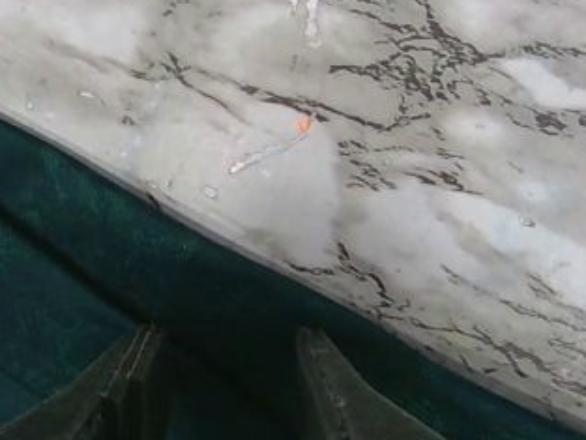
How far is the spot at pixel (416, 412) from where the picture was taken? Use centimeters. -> 14.7 centimeters
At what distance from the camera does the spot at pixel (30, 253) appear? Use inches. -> 6.0 inches
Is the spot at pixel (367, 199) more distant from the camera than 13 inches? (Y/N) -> N
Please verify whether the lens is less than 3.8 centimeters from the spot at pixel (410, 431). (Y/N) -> N
